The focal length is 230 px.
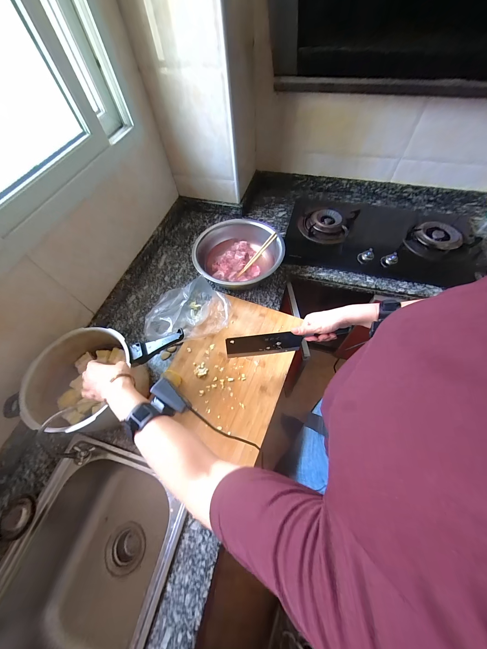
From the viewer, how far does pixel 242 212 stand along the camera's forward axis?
3.186 ft

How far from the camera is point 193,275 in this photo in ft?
2.841

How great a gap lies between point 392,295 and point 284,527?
0.814 meters

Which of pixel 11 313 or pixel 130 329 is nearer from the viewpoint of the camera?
pixel 11 313

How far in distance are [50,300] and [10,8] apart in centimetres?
55.2

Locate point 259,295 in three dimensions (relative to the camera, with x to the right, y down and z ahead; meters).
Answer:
(0.054, -0.099, 0.796)

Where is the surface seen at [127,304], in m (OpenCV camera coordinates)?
(-0.409, -0.067, 0.801)

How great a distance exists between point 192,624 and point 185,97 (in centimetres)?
124.1

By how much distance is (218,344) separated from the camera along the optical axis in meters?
0.690

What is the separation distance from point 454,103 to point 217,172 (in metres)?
0.746

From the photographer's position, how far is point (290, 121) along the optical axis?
0.777m

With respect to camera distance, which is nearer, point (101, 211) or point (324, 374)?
point (101, 211)

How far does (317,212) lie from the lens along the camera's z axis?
91.6cm

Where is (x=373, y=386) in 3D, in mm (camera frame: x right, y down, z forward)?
(140, 68, 243)

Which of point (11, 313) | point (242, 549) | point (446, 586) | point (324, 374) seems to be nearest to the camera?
point (446, 586)

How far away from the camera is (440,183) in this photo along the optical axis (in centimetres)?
88.0

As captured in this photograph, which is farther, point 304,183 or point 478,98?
point 304,183

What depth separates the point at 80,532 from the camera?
619 mm

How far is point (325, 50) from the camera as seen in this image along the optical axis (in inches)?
23.64

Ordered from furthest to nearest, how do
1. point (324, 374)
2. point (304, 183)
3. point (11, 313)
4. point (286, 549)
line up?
point (324, 374)
point (304, 183)
point (11, 313)
point (286, 549)

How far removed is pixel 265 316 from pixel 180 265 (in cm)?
40.8

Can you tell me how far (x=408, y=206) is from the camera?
970 mm

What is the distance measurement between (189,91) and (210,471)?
0.930 metres
